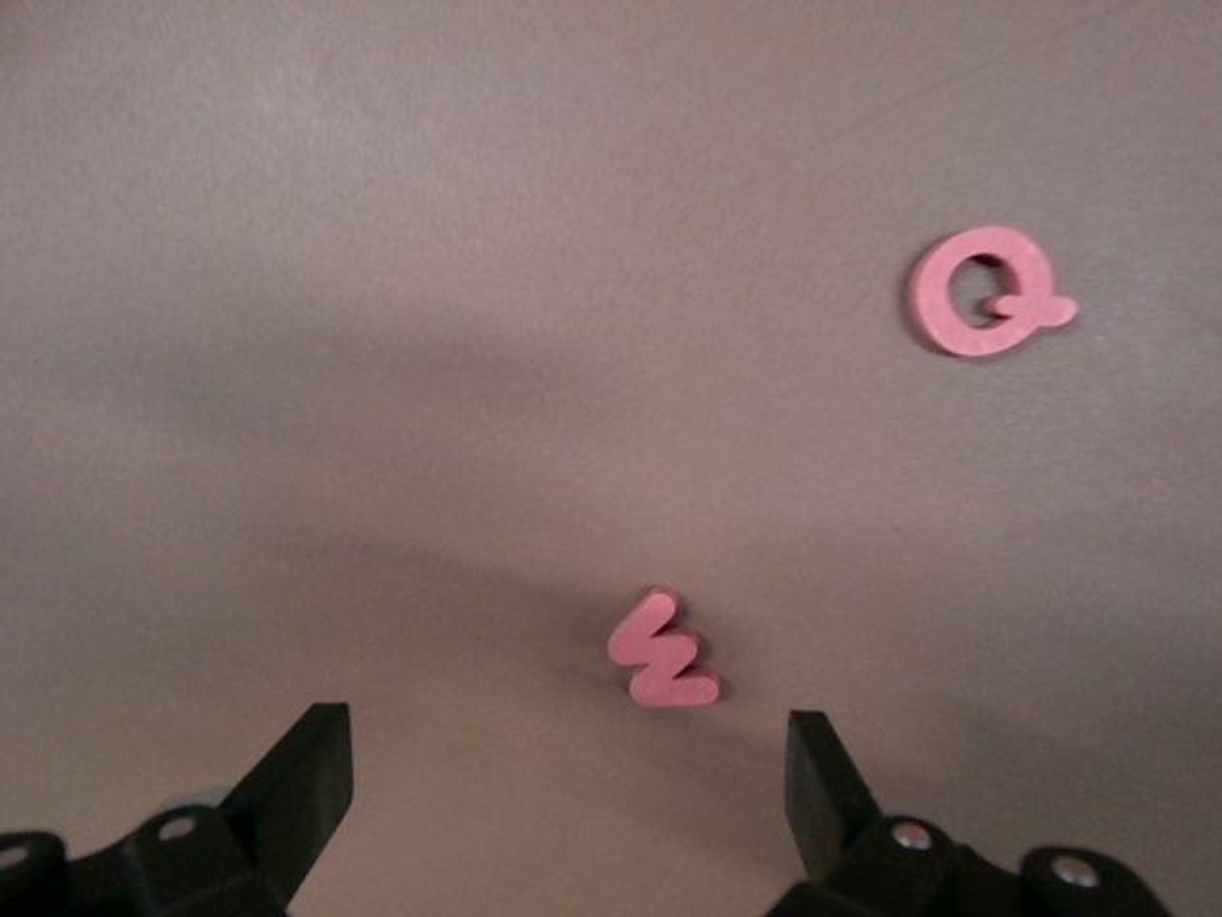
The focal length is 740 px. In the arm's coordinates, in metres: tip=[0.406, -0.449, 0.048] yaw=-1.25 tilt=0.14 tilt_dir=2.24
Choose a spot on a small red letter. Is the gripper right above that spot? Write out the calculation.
Small red letter: pixel (661, 654)
Spot straight below the gripper: (607, 650)
Offset right in the picture ~ 0.016 m
Offset up in the picture ~ 0.002 m
Picture right, in the arm's axes = (cos(yaw), sin(yaw)) = (cos(-1.25), sin(-1.25)) = (0.315, -0.949)
Picture up, in the arm's axes = (-sin(yaw), cos(yaw)) = (0.949, 0.315)
Move = offset right * picture right + offset up * picture up = 0.016 * (0.315, -0.949) + 0.002 * (0.949, 0.315) = (0.007, -0.015) m
New position = tip + move = (0.406, -0.449) + (0.007, -0.015) = (0.413, -0.464) m
Distance to move = sqrt(0.007**2 + (-0.015)**2) = 0.017 m
Lined up (within 0.02 m)? 0.017 < 0.02, so yes
